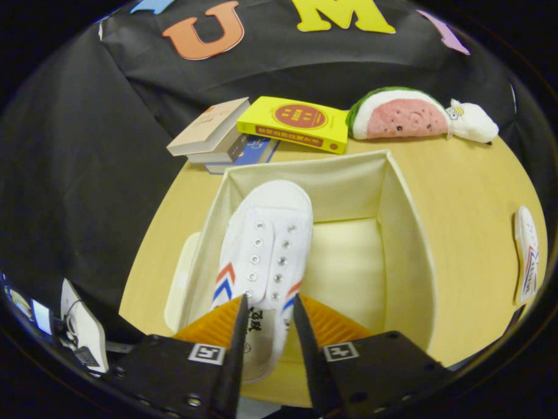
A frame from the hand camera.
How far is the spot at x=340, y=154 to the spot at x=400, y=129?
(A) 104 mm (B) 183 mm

(B)

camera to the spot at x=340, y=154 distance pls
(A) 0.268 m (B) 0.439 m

(B)

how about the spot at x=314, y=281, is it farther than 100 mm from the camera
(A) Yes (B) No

(A)

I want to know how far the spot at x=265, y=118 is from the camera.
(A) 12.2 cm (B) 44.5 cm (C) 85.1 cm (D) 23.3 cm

(B)

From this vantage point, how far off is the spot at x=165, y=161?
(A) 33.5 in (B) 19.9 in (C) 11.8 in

(A)

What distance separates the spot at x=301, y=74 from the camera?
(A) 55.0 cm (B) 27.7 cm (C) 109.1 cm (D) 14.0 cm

(A)

